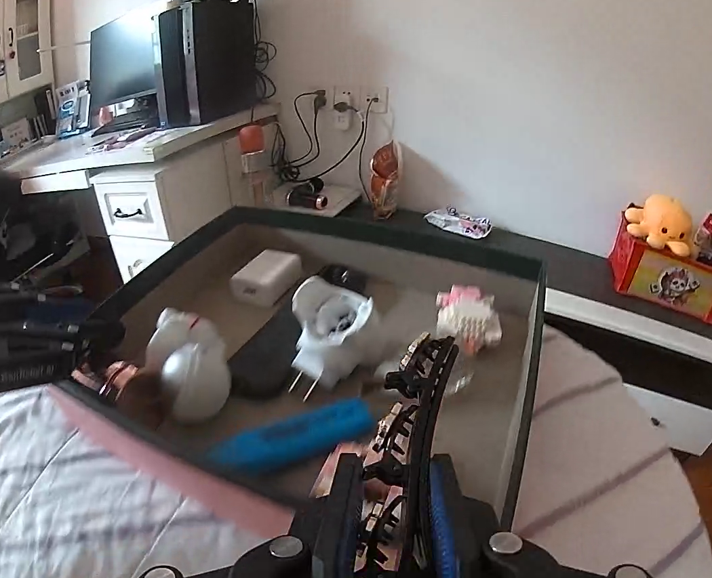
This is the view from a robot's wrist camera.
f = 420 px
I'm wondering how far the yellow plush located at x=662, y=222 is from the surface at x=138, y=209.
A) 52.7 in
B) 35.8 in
A
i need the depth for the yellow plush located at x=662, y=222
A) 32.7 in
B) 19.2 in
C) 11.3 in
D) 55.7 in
A
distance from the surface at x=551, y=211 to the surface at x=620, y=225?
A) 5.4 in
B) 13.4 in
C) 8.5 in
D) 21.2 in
C
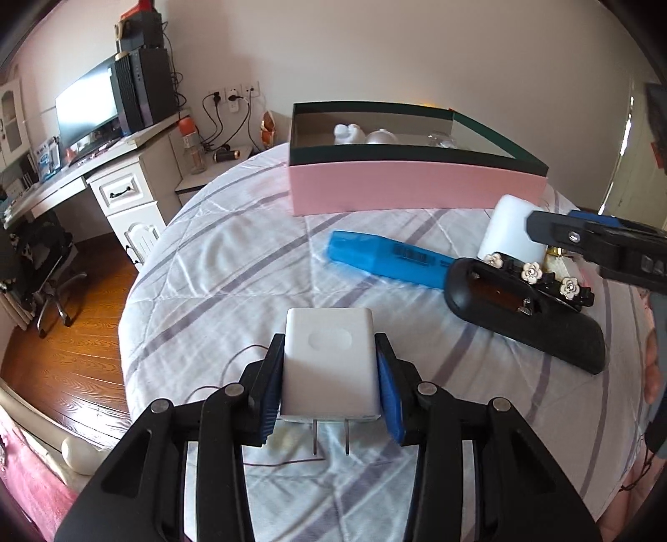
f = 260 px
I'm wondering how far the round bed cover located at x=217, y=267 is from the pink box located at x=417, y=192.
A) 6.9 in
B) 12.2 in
A
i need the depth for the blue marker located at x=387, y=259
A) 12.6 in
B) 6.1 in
B
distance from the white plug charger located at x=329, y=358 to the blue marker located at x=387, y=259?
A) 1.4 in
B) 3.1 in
B
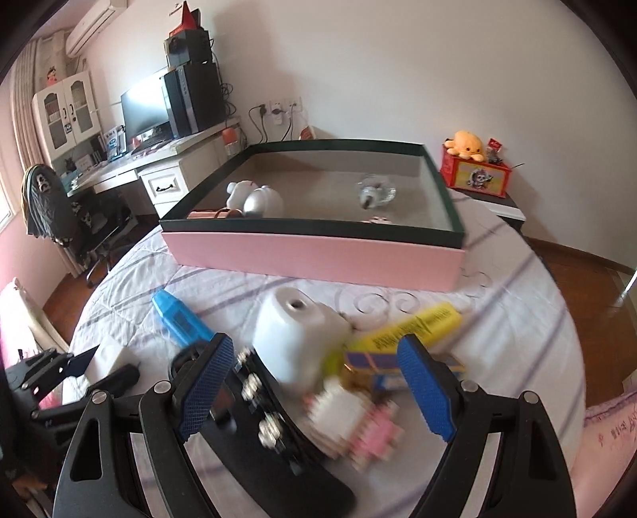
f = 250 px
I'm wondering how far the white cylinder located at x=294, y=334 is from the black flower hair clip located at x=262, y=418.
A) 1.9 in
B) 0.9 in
A
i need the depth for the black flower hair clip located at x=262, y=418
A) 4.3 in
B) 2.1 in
A
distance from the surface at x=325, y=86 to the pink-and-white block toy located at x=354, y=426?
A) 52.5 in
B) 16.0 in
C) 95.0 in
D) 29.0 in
A
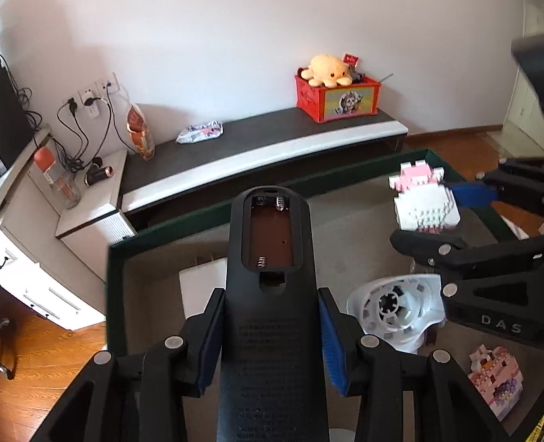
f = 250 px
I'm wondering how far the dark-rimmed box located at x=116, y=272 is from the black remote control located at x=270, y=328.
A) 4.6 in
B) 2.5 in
A
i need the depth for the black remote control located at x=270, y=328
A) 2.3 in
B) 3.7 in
B
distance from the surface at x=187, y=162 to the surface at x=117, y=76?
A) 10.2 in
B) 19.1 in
B
